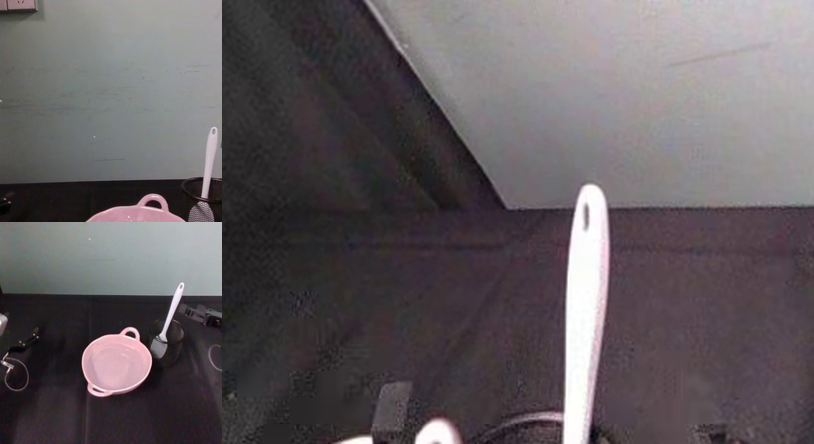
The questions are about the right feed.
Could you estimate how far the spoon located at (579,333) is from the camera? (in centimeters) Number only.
22.7
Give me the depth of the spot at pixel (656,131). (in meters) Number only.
0.848
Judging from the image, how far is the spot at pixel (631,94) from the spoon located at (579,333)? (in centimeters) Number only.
64.2
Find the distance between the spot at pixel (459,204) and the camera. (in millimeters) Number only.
1084
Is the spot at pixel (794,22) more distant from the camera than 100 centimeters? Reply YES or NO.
NO.
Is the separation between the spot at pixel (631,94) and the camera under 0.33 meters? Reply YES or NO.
NO.
